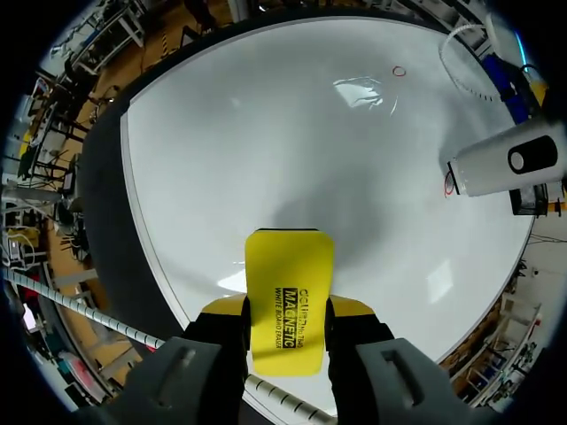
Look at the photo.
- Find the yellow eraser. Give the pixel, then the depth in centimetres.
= (289, 282), 9.3 cm
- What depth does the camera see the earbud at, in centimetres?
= earbud not found
